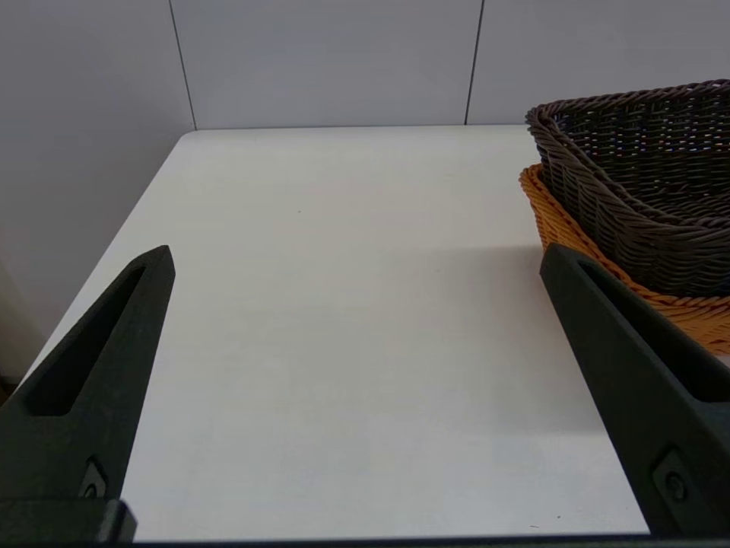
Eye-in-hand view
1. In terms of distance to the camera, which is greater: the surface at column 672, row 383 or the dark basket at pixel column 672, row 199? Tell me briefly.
The dark basket at pixel column 672, row 199.
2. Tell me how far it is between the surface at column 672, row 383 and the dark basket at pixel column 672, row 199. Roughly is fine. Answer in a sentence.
My estimate is 0.46 metres.
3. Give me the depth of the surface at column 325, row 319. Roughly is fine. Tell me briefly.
Looks like 0.41 metres.
